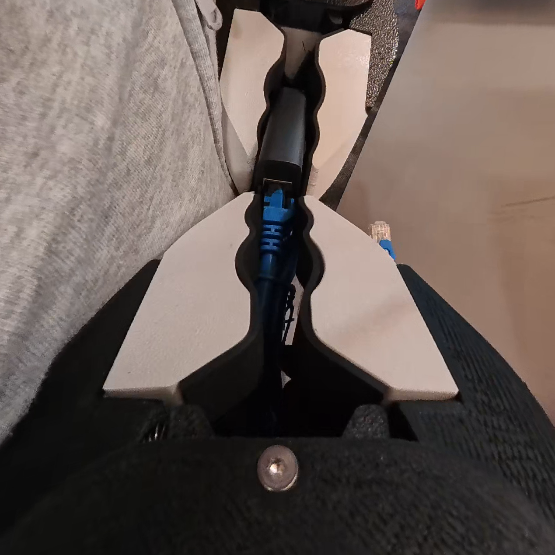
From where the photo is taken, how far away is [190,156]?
4.84 inches

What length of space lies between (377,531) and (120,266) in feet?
0.247

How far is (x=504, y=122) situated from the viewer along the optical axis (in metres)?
0.293

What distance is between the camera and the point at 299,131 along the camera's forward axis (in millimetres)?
141

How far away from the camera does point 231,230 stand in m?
0.106

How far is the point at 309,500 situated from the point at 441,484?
18 mm

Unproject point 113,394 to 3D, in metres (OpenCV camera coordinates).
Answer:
(-0.030, 0.020, 0.068)

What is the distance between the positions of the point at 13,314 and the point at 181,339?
3.1cm

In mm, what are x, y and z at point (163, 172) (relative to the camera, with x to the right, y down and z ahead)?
(-36, -35, 109)

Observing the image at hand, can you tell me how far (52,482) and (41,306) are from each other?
3.2 cm

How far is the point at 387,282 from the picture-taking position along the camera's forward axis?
8.9 centimetres

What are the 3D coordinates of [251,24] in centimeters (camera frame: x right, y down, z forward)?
(-1.2, -12.1, 15.0)

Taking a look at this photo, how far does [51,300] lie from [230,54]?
0.437 ft

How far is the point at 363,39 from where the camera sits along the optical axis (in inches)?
6.12

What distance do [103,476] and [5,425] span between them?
32 mm

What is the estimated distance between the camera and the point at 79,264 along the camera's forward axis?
3.16 inches

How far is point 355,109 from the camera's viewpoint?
154 millimetres

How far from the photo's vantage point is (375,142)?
30.5 cm
